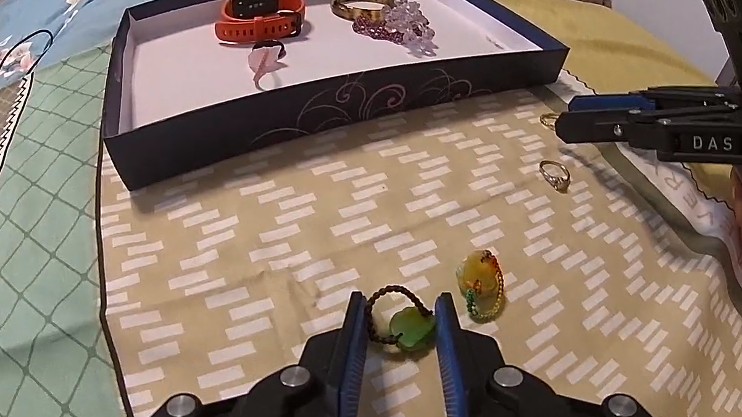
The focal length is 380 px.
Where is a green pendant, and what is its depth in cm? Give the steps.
Pixel: (410, 325)
Endpoints: (400, 349), (419, 311)
Size in the image = √((419 − 400)² + (349 − 311)²) = 42 px
Real size ≈ 1.4 cm
Depth = focal length × real size ÷ size in the image = 380 × 1.4 ÷ 42 = 12.7 cm
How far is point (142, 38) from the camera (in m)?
0.23
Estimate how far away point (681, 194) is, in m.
0.21
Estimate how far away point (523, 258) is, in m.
0.16
